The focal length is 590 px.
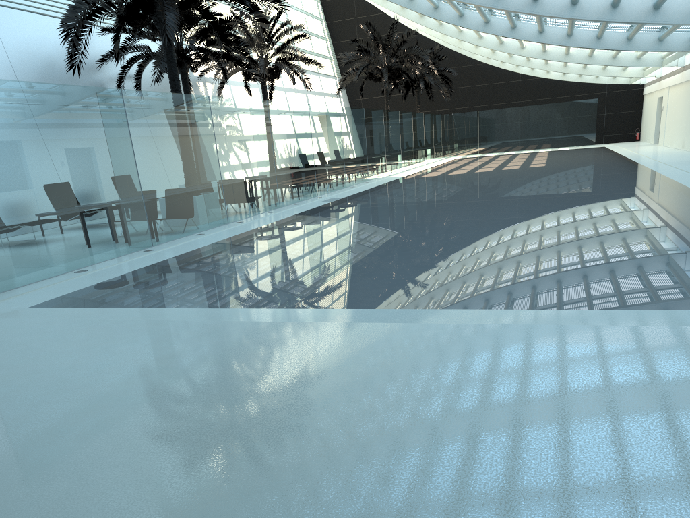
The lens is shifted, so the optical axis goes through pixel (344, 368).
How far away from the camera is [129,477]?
2952mm

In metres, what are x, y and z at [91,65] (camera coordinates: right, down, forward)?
(-7.97, -9.52, 18.46)

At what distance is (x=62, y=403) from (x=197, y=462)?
4.93 feet

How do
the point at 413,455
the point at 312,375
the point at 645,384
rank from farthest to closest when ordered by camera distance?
the point at 312,375 → the point at 645,384 → the point at 413,455

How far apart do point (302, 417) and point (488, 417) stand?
1.05 meters

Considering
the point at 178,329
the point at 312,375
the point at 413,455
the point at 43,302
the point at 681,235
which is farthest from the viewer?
the point at 681,235

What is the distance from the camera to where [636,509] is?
7.73ft

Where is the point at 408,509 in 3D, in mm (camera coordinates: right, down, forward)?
(270, 597, 2489)

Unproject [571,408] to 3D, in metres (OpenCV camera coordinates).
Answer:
(1.25, 0.22, 3.24)

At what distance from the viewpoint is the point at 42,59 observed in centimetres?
1671

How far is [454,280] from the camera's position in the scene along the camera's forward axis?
6.46 metres

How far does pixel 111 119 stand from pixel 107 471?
8531 mm

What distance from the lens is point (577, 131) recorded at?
119ft

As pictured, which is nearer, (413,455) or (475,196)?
(413,455)

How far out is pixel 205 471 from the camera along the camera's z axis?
294 centimetres

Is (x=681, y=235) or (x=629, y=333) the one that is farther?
(x=681, y=235)

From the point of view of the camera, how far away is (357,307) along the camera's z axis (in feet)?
18.9

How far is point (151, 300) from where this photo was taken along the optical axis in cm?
687

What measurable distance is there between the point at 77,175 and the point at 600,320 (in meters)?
7.98

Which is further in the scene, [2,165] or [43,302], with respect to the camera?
[2,165]

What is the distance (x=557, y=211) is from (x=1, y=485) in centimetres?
1031

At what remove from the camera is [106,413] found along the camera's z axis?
3.74 m

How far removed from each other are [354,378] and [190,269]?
5375 millimetres
